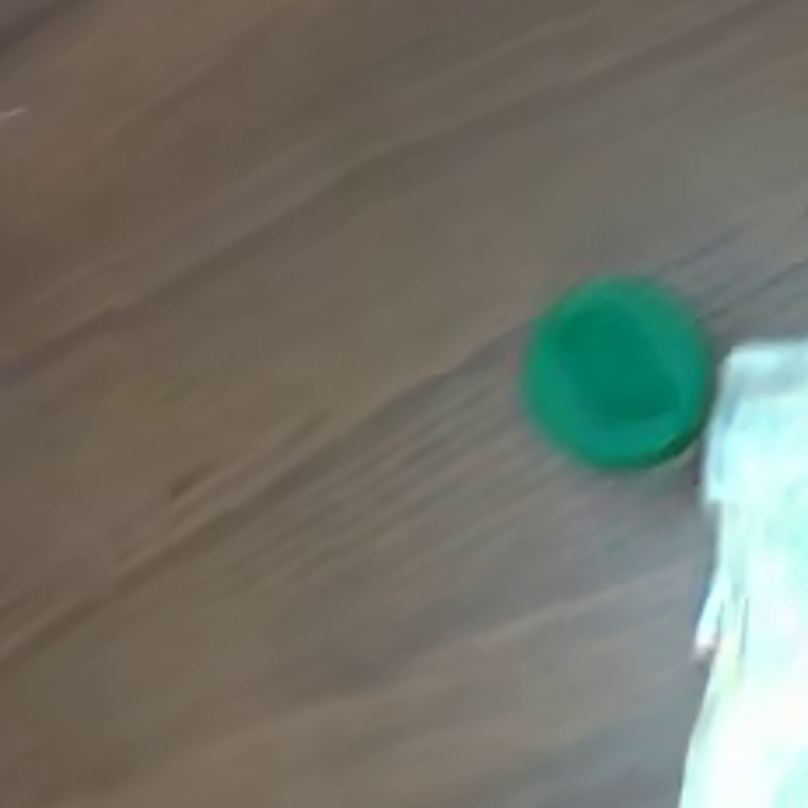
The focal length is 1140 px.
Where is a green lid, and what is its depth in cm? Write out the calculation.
Pixel: (620, 362)
Opposite edges: (526, 374), (711, 374)
Apparent size = 711 - 526 = 185 px
Real size ≈ 6.4 cm
Depth = focal length * real size / apparent size = 1140 * 6.4 / 185 = 39.4 cm
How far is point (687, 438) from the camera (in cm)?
39.3
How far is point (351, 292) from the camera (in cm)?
51.4
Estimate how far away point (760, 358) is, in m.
0.404
